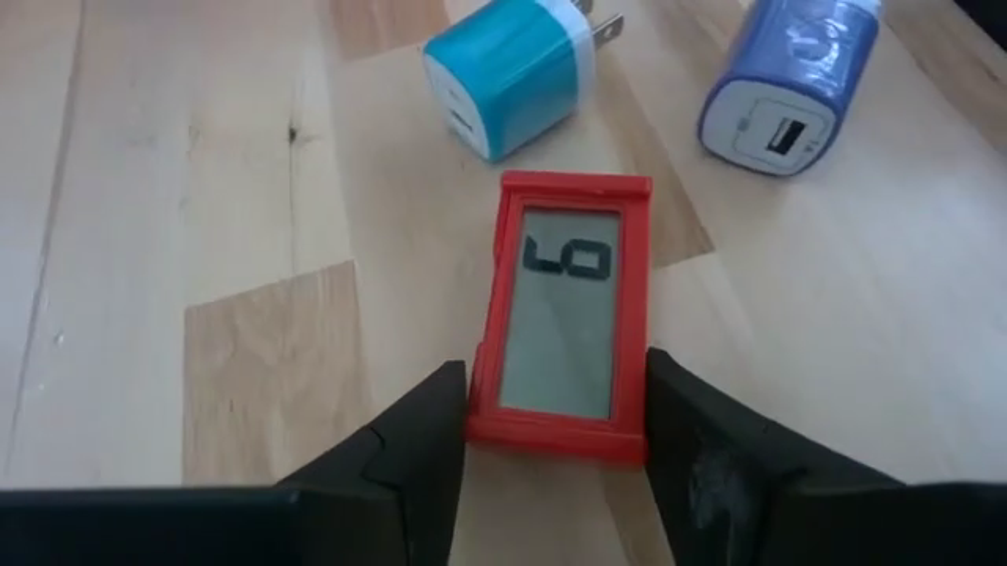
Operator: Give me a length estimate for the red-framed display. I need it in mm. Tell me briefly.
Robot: The true length of the red-framed display, not its pixel size, is 55 mm.
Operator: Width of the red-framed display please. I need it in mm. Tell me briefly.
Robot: The red-framed display is roughly 30 mm across.
